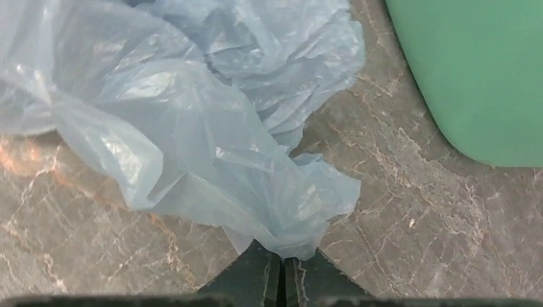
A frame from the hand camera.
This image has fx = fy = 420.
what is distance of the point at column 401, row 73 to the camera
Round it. 26 centimetres.
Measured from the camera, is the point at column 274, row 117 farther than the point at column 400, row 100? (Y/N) N.
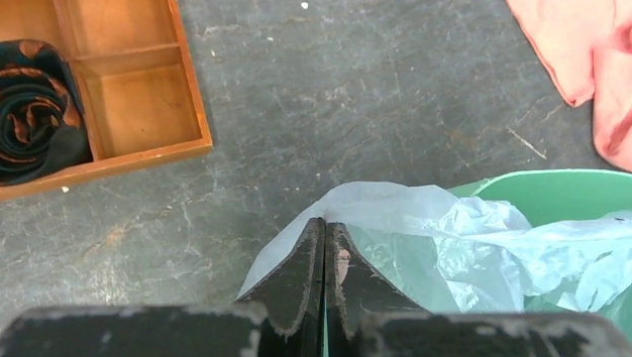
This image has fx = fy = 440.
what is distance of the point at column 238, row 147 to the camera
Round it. 42 centimetres.
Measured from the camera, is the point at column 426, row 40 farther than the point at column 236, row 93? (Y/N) Y.
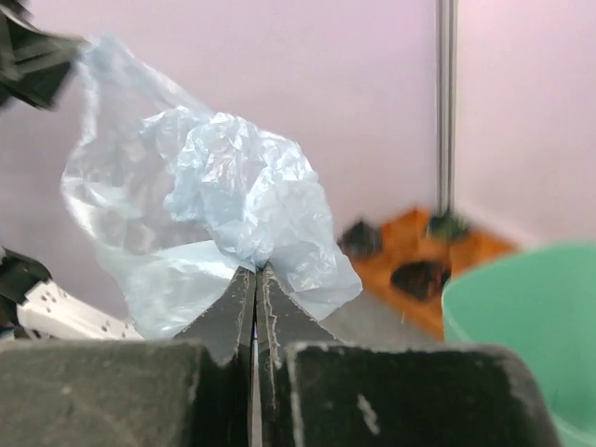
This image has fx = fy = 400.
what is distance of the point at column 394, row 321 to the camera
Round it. 74 centimetres.
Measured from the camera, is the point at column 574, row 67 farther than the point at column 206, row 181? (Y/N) Y.
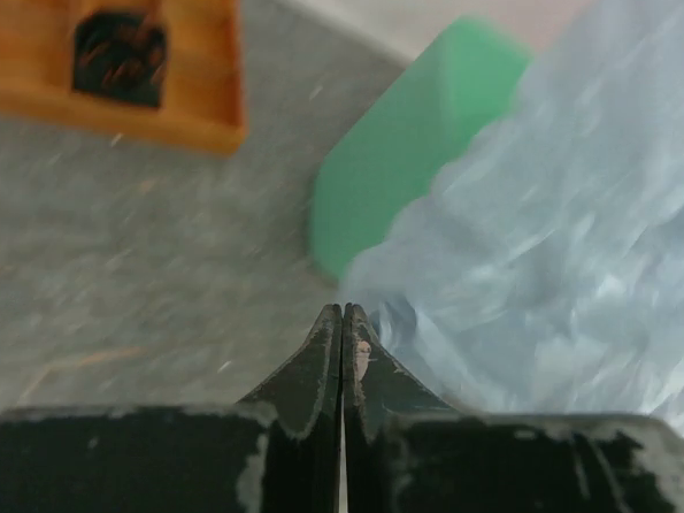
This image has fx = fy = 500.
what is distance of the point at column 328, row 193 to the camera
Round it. 58 centimetres.
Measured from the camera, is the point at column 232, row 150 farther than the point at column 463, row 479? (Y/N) Y.
